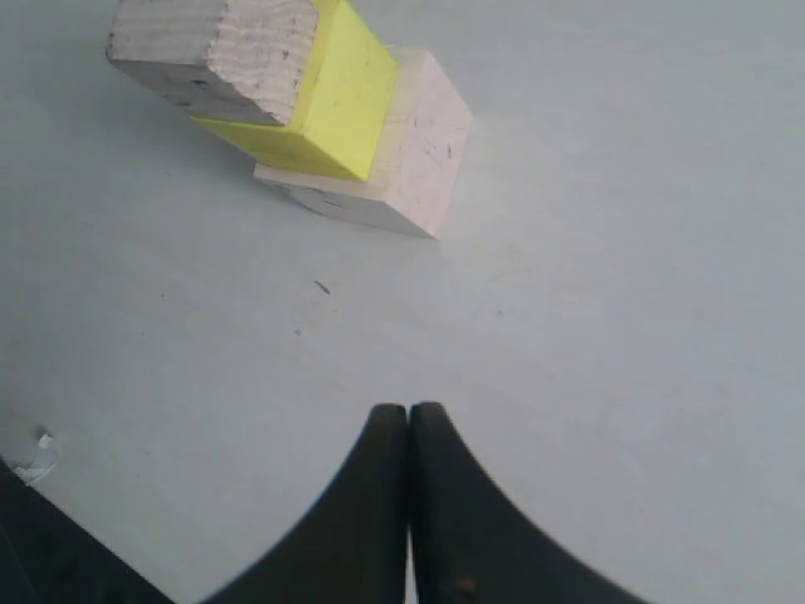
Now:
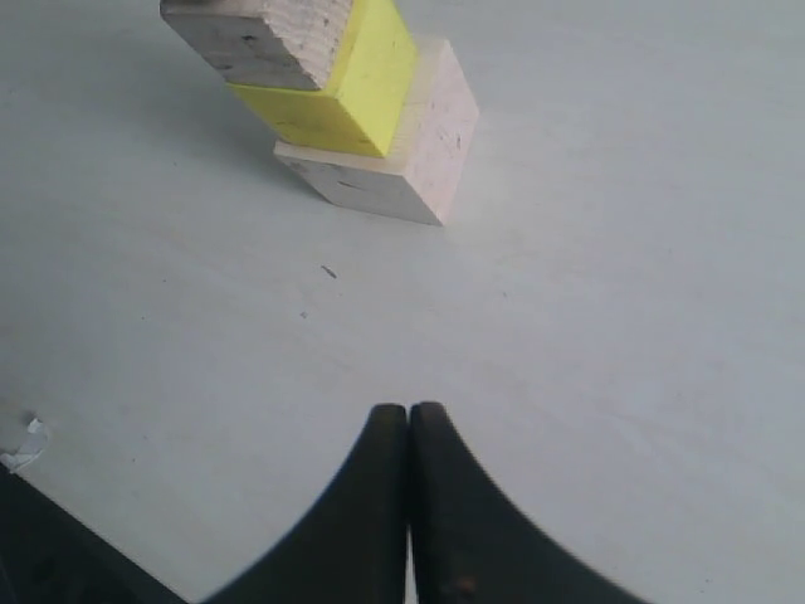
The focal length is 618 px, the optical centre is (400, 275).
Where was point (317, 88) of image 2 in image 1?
[281, 124]
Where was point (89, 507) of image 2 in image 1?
[100, 522]
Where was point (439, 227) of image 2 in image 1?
[432, 240]
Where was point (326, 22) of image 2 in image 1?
[285, 54]
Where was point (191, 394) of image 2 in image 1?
[192, 411]
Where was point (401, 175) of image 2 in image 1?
[383, 200]
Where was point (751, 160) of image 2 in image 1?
[763, 168]
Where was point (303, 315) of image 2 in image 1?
[298, 332]
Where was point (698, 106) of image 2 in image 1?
[706, 107]
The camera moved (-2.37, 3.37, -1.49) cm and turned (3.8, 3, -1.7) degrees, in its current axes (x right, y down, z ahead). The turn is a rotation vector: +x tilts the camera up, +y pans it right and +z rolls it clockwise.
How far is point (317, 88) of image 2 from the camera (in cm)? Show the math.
Match in image 1: (281, 124)
Lens distortion: small
Corrected for the turn = (281, 124) rotated by (-3.8, -3, 1.7) degrees = (253, 161)
Parallax in y = 161 - 88 = 73 px
Pixels from centre = 161 - 275 = -114 px
Depth = (focal length * move down - pixels from centre * move ahead) / parallax = (618 * 3.37 - (-114) * (-1.49)) / 73 = (2082.66 - 169.86) / 73 = 1912.8 / 73 = 26.2 cm
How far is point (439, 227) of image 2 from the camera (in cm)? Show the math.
Match in image 1: (432, 240)
Lens distortion: small
Corrected for the turn = (432, 240) rotated by (-3.8, -3, 1.7) degrees = (400, 282)
Parallax in y = 282 - 227 = 55 px
Pixels from centre = 282 - 275 = 7 px
Depth = (focal length * move down - pixels from centre * move ahead) / parallax = (618 * 3.37 - 7 * (-1.49)) / 55 = (2082.66 - (-10.43)) / 55 = 2093.09 / 55 = 38.1 cm
